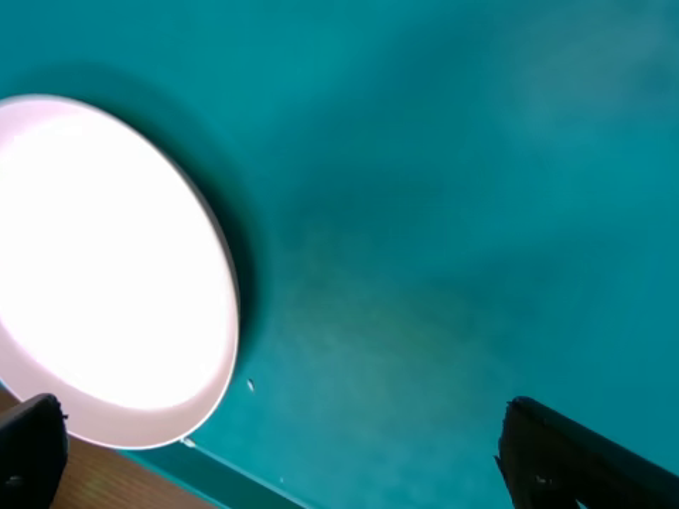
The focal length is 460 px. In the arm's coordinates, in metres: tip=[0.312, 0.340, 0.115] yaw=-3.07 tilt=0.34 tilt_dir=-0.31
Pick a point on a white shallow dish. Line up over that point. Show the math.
White shallow dish: at (85, 267)
Going straight down, the gripper lands at: (364, 258)
Error right in the image ≈ -0.150 m
Error up in the image ≈ -0.021 m
Image right, in the arm's axes = (cos(yaw), sin(yaw)) = (cos(-3.07), sin(-3.07)) = (-0.997, -0.072)
Image up, in the arm's axes = (-sin(yaw), cos(yaw)) = (0.072, -0.997)
Move = error right × image right + error up × image up = -0.150 × (-0.997, -0.072) + (-0.021) × (0.072, -0.997) = (0.148, 0.032) m
New position = tip + move = (0.312, 0.340) + (0.148, 0.032) = (0.460, 0.372) m
Length of the move = √(0.148² + 0.032²) = 0.151 m
Already lined up (within 0.02 m)? 0.151 ≥ 0.02, so no
